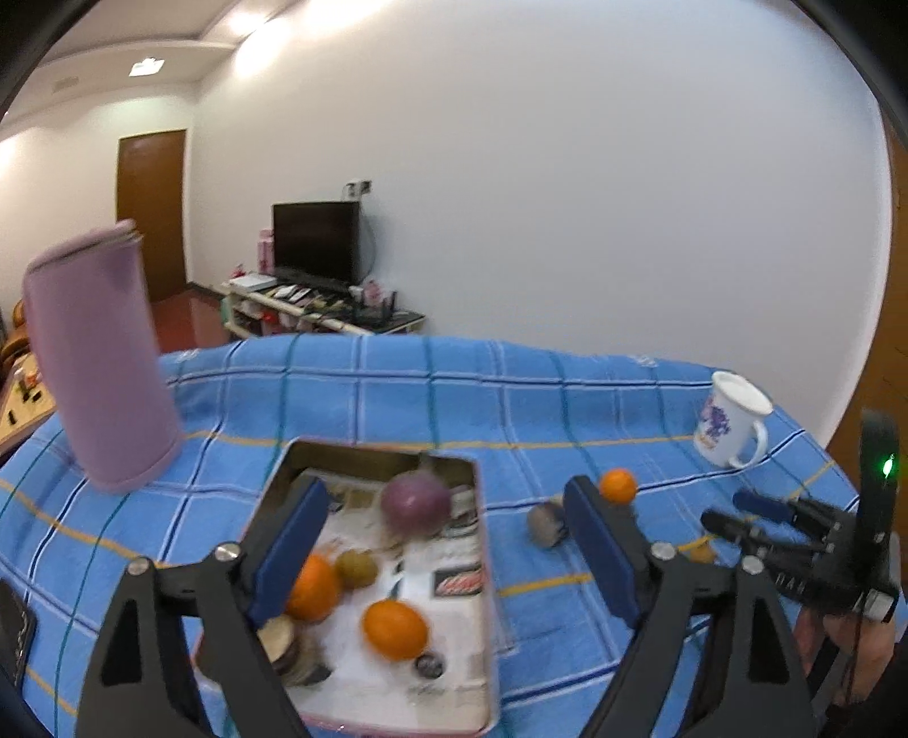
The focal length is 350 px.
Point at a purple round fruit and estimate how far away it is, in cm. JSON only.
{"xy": [416, 501], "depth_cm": 21.9}
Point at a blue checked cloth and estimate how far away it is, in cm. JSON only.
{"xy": [398, 392], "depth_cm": 36.1}
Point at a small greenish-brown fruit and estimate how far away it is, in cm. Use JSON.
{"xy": [356, 568], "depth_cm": 19.0}
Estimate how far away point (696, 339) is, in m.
1.042
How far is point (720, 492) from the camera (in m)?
0.286
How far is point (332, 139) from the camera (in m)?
1.534
